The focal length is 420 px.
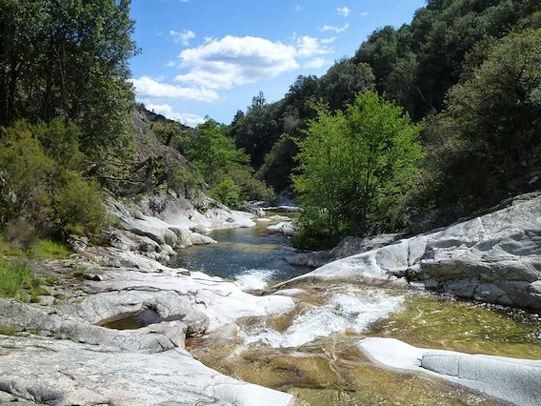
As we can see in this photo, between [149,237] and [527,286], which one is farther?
[149,237]

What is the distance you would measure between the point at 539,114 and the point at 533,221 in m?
8.65

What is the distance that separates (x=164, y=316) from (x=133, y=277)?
322cm

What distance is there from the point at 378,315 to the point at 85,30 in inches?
803

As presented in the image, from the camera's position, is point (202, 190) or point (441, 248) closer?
point (441, 248)

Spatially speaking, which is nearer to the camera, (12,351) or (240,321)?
(12,351)

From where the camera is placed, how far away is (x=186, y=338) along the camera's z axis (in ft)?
38.2

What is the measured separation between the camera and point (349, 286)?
18.3 metres

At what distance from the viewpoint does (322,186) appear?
93.8 feet

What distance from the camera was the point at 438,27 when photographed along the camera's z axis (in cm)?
6808

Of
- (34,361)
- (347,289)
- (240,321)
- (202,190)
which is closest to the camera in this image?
(34,361)

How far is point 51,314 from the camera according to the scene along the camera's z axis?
10172 mm

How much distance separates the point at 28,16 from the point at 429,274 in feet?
71.9

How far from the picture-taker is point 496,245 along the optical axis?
16726mm

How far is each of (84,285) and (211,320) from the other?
4.32m

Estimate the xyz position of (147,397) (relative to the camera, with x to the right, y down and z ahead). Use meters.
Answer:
(-1.95, 3.08, 6.56)

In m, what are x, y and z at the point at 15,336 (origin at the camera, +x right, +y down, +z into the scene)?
(-4.91, 2.58, 7.94)

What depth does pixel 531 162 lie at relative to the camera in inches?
861

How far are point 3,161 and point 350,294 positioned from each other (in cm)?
1444

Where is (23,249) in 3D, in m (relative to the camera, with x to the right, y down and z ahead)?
(-9.24, 1.73, 15.42)

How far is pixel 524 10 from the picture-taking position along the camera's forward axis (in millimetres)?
54225

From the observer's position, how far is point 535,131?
2234 cm

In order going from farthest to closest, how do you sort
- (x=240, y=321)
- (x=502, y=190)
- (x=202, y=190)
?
(x=202, y=190), (x=502, y=190), (x=240, y=321)
